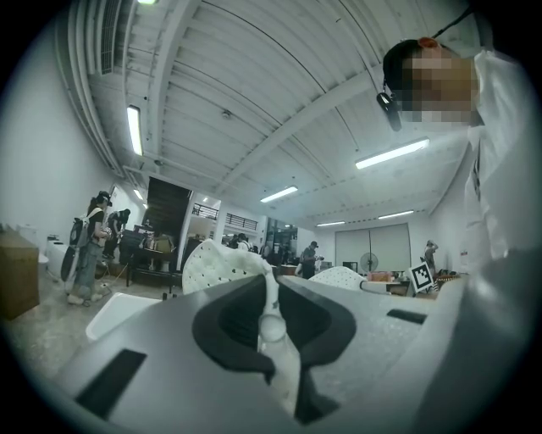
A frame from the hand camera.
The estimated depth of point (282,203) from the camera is 4.4 m.
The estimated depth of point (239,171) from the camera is 2.5 m.
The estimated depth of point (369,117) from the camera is 1.2 m.
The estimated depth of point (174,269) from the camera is 2.7 m.
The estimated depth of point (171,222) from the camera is 3.5 m.
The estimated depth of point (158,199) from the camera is 3.2 m.
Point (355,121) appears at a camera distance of 1.3 m.
